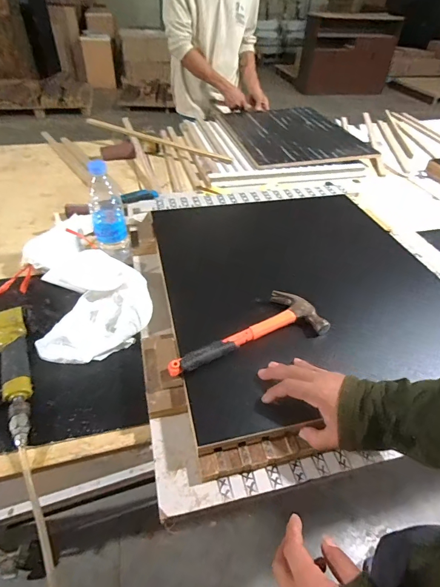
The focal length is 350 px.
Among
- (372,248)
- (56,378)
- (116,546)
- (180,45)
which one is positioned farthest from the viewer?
(180,45)

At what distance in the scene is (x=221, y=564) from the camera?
1.024 metres

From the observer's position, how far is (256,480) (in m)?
0.422

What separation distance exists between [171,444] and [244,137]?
1.113 meters

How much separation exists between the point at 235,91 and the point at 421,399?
1.477 metres

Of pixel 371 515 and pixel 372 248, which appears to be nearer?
pixel 372 248

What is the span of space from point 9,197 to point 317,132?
1.070 meters

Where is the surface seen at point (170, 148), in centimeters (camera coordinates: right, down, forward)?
(-17.3, -49.9, 120.1)

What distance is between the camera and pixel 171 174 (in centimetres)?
109.4

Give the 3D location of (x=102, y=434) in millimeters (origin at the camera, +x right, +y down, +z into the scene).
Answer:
(-164, 195, 483)

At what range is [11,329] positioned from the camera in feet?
1.865

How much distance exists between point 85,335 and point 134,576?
0.826m

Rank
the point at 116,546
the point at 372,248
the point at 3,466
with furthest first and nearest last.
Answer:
1. the point at 116,546
2. the point at 372,248
3. the point at 3,466

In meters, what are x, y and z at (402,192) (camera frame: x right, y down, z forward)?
(0.569, -0.314, 1.084)

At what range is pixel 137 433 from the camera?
48.5 cm

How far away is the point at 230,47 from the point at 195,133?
1.707ft

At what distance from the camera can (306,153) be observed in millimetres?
1182

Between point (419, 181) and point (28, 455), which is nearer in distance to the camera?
point (28, 455)

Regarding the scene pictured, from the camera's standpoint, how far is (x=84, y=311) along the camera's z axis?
595 mm

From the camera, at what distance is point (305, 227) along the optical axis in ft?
2.713

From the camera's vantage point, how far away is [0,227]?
84.6cm

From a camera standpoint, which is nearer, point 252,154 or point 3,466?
point 3,466

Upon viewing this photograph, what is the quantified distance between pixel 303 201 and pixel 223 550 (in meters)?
1.047
